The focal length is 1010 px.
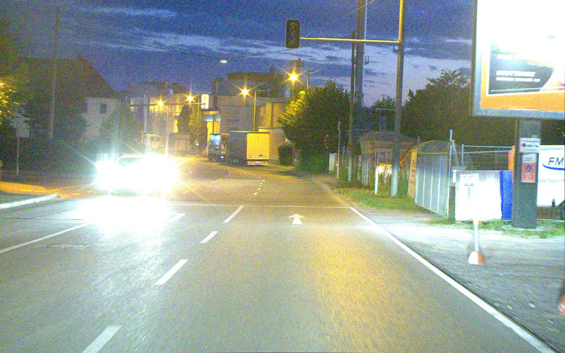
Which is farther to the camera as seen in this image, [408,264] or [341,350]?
[408,264]

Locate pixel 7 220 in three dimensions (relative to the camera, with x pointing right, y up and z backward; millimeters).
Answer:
(-6317, -1102, -23322)

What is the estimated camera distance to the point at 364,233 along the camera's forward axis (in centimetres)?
2151

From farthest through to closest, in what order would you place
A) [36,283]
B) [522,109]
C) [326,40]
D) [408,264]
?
[326,40] > [522,109] > [408,264] > [36,283]

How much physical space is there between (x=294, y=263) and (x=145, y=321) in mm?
5817

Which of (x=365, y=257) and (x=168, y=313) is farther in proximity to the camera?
(x=365, y=257)

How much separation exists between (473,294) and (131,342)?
5.03 m

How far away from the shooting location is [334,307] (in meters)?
10.5

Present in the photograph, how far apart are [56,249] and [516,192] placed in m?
12.6

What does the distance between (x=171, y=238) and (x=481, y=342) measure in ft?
36.3

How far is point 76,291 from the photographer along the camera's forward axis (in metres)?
11.5

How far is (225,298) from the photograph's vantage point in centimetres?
1124

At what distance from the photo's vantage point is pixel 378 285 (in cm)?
1270

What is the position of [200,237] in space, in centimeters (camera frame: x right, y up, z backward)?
(-154, -124, -1940)

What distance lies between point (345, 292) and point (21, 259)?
5.55 meters

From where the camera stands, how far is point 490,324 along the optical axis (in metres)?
9.68

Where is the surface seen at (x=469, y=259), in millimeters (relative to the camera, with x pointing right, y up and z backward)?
(3161, -1429, -16854)

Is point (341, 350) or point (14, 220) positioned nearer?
point (341, 350)

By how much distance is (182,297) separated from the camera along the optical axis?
1103 centimetres

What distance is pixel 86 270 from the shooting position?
13703mm

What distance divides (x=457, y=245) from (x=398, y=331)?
10.6 m

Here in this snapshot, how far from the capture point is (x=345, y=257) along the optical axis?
16190 mm

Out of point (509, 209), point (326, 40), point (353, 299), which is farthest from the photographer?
point (326, 40)
